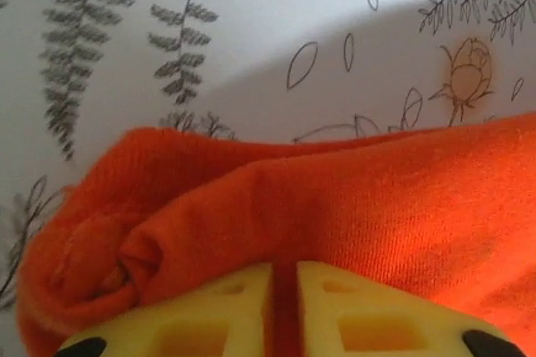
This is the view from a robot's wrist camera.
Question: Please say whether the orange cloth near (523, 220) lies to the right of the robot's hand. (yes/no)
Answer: yes

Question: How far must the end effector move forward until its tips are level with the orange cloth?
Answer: 1.8 centimeters

